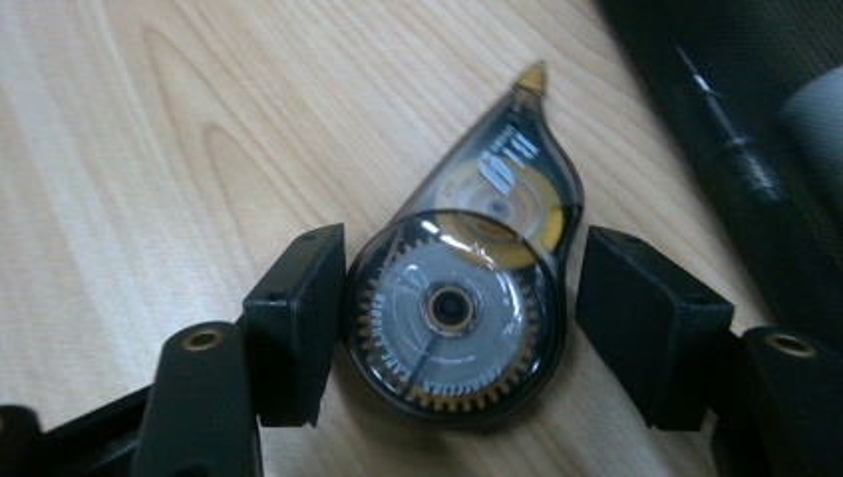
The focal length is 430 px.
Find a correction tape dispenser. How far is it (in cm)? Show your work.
Position in the image: (468, 299)
Opposite edges: (416, 191), (565, 322)
Size in the image = √((565 − 416)² + (322 − 191)²) = 198 px
Real size ≈ 4.1 cm
Distance from the camera = focal length × real size / size in the image = 430 × 4.1 / 198 = 8.9 cm
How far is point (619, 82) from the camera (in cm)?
13.9
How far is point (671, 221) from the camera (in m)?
0.119
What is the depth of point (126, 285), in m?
0.109
